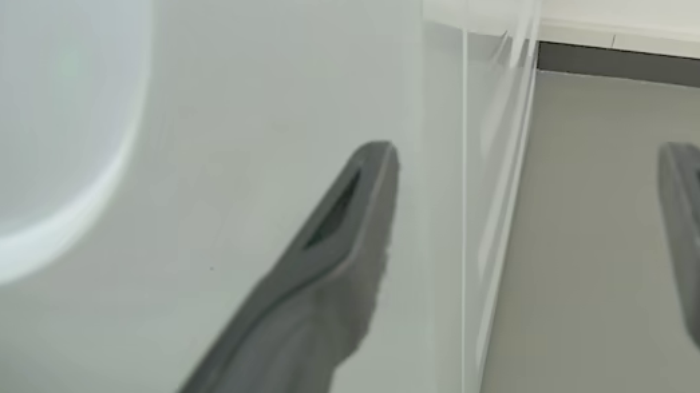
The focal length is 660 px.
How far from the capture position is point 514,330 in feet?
1.86

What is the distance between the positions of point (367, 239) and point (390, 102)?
9.6 cm

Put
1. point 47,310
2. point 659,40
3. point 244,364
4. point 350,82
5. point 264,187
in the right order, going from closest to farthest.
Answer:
point 244,364
point 350,82
point 264,187
point 47,310
point 659,40

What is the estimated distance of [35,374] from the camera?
389 mm

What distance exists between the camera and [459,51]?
0.22 metres

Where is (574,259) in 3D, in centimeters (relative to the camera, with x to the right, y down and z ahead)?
(21.2, 6.3, 61.1)

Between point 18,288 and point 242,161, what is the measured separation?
0.507ft

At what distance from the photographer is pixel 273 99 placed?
19.6cm

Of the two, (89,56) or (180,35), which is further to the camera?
(89,56)

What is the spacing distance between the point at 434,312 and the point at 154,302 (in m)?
0.12

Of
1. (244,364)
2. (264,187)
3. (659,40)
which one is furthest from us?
(659,40)

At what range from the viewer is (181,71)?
0.655 feet

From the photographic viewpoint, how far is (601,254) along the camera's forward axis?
610 millimetres

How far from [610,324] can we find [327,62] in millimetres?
465

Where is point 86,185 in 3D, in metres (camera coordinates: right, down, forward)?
(-0.095, -0.006, 0.274)

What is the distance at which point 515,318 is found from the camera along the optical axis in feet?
1.90

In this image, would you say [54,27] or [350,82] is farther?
[54,27]

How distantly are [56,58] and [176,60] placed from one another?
0.07 metres

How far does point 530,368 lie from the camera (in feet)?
1.77

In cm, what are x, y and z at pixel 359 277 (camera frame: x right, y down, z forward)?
(0.1, 1.0, 9.0)

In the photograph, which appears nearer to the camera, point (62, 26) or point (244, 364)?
point (244, 364)

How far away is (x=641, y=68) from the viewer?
0.78 m

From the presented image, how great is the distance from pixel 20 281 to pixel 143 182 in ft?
0.35
